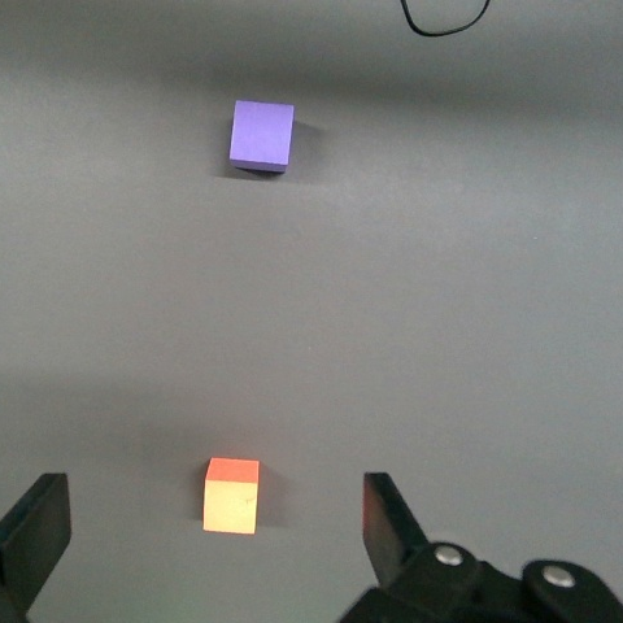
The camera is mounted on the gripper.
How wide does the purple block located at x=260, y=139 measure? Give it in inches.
Maybe 2.3 in.
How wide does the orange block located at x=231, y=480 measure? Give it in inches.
Maybe 2.3 in.
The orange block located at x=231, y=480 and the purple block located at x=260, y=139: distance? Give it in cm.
Just about 37.9 cm.
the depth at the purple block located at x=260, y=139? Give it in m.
It's 0.520 m away.
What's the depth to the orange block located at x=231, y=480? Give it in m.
Somewhere near 0.578 m.
